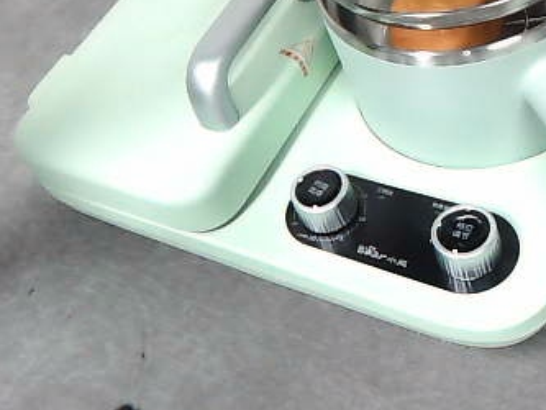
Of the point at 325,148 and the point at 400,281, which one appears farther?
the point at 325,148

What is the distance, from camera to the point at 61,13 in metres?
0.733

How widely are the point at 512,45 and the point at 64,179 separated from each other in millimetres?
282

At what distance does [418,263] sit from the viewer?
0.374m

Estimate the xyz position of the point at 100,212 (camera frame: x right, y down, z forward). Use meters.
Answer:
(-0.109, 0.005, 0.491)

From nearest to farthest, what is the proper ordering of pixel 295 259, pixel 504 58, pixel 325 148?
pixel 504 58 → pixel 295 259 → pixel 325 148

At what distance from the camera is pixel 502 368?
0.384 meters

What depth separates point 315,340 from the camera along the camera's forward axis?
434mm

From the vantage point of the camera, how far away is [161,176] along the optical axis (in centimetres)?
43.1

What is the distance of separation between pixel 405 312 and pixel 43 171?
0.249 m

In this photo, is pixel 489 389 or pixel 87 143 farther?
pixel 87 143

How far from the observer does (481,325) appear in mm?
345

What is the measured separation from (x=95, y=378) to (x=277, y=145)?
0.184 meters

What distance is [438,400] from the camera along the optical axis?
1.264 feet

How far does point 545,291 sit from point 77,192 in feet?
0.955

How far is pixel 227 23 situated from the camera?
0.429m

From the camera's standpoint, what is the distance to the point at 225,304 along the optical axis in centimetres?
47.2

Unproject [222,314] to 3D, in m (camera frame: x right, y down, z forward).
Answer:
(-0.032, 0.069, 0.469)

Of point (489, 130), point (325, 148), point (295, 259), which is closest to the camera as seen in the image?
point (489, 130)

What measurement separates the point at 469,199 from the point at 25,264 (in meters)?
0.328

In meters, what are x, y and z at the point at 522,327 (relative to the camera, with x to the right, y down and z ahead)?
(0.119, 0.059, 0.342)

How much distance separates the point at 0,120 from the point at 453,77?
17.54 inches

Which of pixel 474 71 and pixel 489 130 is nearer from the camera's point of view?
pixel 474 71
